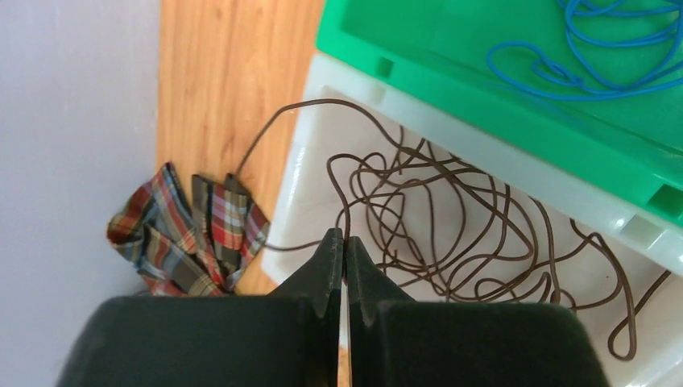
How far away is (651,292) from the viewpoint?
14.9 cm

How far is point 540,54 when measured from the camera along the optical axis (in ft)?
0.51

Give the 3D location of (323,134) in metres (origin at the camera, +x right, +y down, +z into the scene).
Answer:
(-0.011, -0.028, 0.156)

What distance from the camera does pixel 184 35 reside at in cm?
32.5

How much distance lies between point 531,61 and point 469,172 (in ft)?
0.20

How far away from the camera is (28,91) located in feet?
0.98

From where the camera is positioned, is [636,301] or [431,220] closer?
[636,301]

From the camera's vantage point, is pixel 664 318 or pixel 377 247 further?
pixel 377 247

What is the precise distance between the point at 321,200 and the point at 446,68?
0.291ft

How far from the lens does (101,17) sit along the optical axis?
311mm

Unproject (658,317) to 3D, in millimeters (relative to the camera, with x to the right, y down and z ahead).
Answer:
(139, 54, 154)

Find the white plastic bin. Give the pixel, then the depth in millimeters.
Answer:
(300, 211), 177 millimeters

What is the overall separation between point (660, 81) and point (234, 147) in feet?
0.95

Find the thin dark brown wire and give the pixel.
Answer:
(451, 230)

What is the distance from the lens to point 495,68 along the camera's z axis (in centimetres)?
16.7

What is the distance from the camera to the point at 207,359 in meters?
0.03

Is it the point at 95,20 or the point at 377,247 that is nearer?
the point at 377,247

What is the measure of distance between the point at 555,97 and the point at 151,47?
0.37 m

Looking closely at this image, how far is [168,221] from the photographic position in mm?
405
